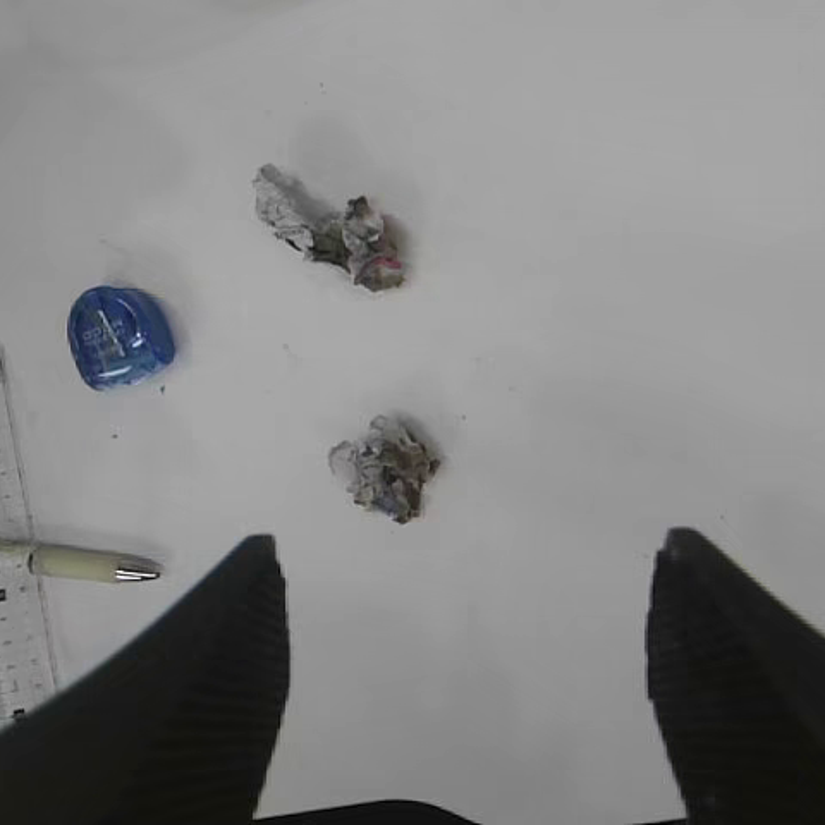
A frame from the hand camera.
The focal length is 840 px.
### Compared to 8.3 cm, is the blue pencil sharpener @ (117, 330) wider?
No

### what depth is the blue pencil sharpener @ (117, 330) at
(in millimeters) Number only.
341

